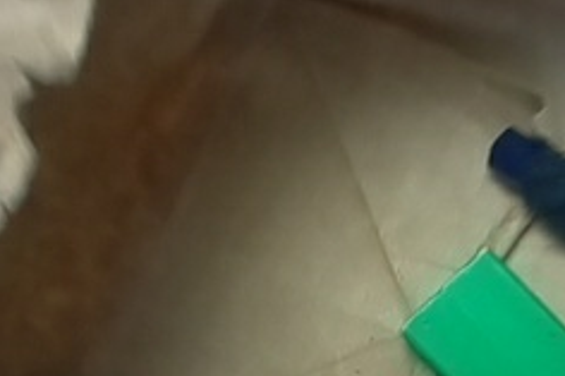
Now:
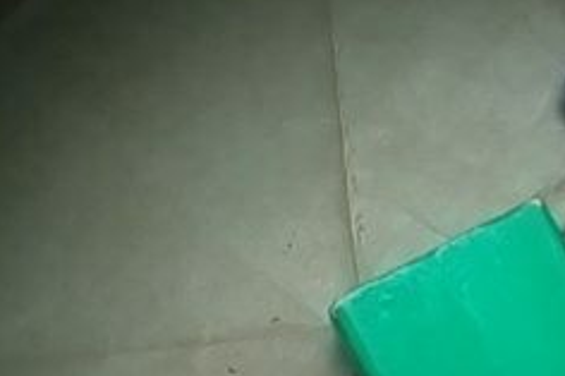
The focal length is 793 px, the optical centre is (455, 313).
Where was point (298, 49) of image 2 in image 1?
[337, 186]
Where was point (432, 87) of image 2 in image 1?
[417, 186]
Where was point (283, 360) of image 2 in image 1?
[382, 359]
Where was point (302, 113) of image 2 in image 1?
[351, 222]
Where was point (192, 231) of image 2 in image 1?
[314, 304]
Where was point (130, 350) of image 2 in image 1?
out of view
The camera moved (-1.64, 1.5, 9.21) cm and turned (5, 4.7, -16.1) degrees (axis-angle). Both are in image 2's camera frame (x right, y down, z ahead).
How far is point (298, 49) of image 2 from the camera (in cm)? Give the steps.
Match in image 1: (337, 186)
Lens distortion: small
Corrected for the turn = (337, 186) rotated by (-5, -4.7, 16.1) degrees = (303, 217)
Disparity in y = 217 - 49 = 168 px
Pixels from centre = 217 - 313 = -96 px
Depth = (focal length * move down - pixels from centre * move ahead) / disparity = (793 * 1.5 - (-96) * 9.21) / 168 = (1189.5 - (-884.16)) / 168 = 2073.66 / 168 = 12.3 cm
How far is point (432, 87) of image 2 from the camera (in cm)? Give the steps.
Match in image 1: (417, 186)
Lens distortion: small
Corrected for the turn = (417, 186) rotated by (-5, -4.7, 16.1) degrees = (380, 240)
Disparity in y = 240 - 87 = 153 px
Pixels from centre = 240 - 313 = -73 px
Depth = (focal length * move down - pixels from centre * move ahead) / disparity = (793 * 1.5 - (-73) * 9.21) / 153 = (1189.5 - (-672.33)) / 153 = 1861.83 / 153 = 12.2 cm
